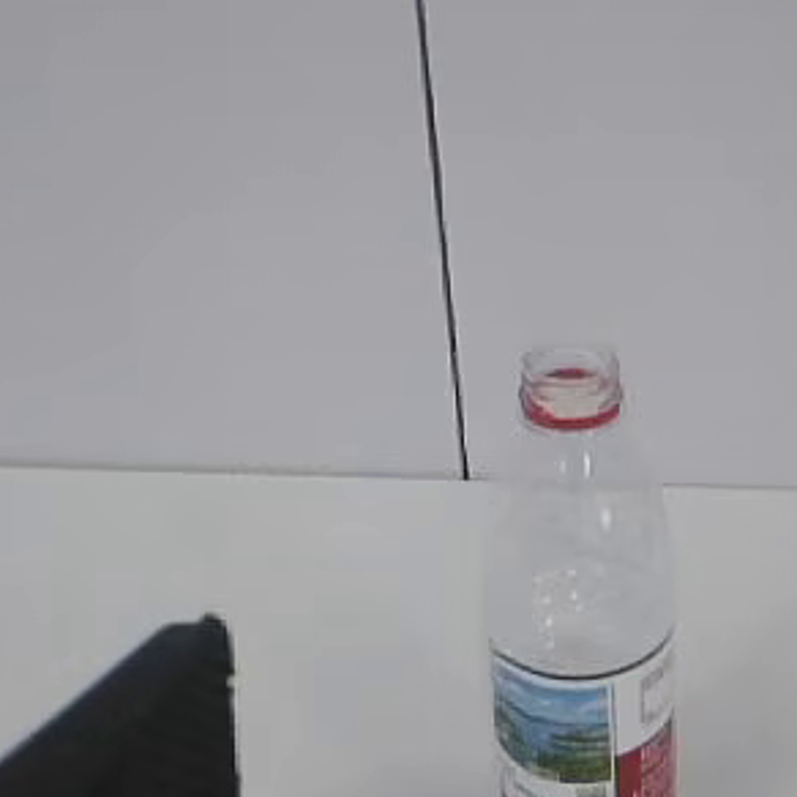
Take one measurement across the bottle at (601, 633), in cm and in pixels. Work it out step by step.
Actual size ≈ 5.8 cm
Edge pixels: (489, 633), (672, 633)
Size in pixels = 672 - 489 = 183 px
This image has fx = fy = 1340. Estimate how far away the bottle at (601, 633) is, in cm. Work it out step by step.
Depth = focal length * actual size / size in pixels = 1340 * 5.8 / 183 = 42.5 cm
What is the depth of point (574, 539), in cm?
40.2
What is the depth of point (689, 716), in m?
0.57
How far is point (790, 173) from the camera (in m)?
0.61
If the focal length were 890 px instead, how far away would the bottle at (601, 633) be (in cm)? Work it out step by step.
Depth = focal length * actual size / size in pixels = 890 * 5.8 / 183 = 28.2 cm
